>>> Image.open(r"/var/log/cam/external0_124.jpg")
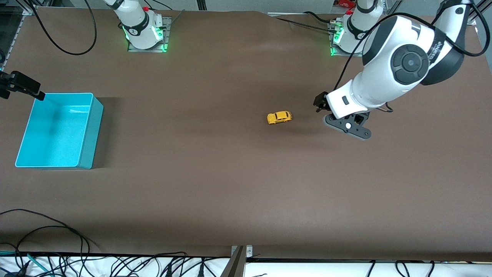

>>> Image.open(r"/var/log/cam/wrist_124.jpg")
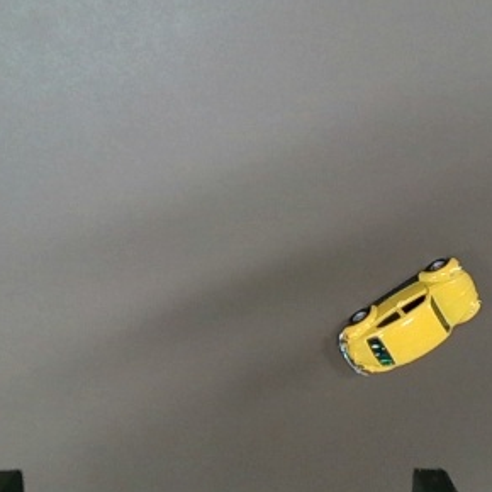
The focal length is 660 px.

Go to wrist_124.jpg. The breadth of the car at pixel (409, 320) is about 5 cm.
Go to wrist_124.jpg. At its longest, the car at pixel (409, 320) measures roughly 11 cm.
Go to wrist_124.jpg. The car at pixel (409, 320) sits 46 cm from the camera.
